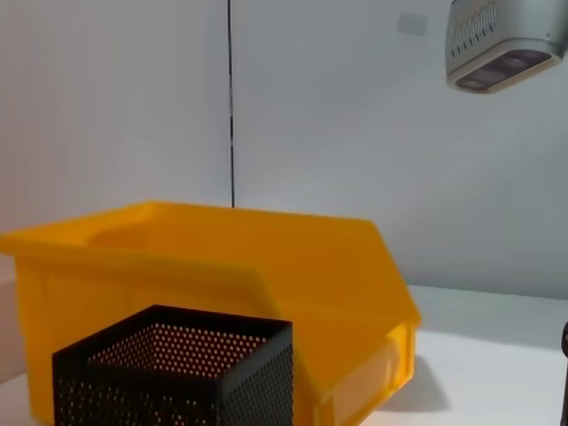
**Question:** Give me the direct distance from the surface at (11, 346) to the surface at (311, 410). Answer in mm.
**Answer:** It comes to 287 mm.

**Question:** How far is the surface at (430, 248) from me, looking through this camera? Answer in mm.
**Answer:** Its depth is about 845 mm.

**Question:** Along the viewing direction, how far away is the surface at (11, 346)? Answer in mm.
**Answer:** Its depth is about 598 mm.

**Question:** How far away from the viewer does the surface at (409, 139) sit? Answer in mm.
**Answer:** That's 831 mm.

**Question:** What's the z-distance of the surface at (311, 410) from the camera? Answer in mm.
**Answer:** Around 398 mm.

